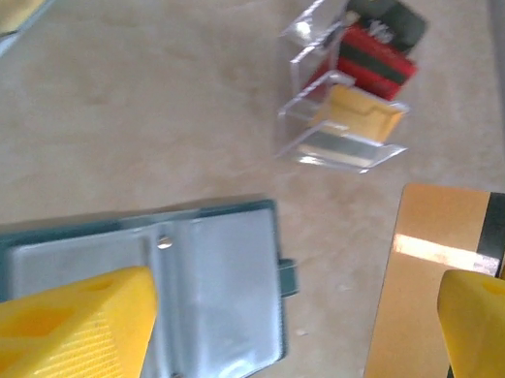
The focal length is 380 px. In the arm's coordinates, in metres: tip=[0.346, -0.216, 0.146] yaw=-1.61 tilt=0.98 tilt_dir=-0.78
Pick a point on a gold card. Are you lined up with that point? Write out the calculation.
Gold card: at (447, 243)
Where the gripper would land if lowered vertically: (111, 258)
Error right in the picture ≈ 0.064 m
Error up in the picture ≈ 0.010 m
Picture right, in the arm's axes = (cos(yaw), sin(yaw)) = (cos(-1.61), sin(-1.61)) = (-0.039, -0.999)
Picture up, in the arm's axes = (-sin(yaw), cos(yaw)) = (0.999, -0.039)
Move = error right * picture right + error up * picture up = 0.064 * (-0.039, -0.999) + 0.010 * (0.999, -0.039) = (0.007, -0.064) m
New position = tip + move = (0.346, -0.216) + (0.007, -0.064) = (0.353, -0.280) m
Length of the move = sqrt(0.007^2 + (-0.064)^2) = 0.064 m
Lined up (within 0.02 m)? 0.064 >= 0.02, so no
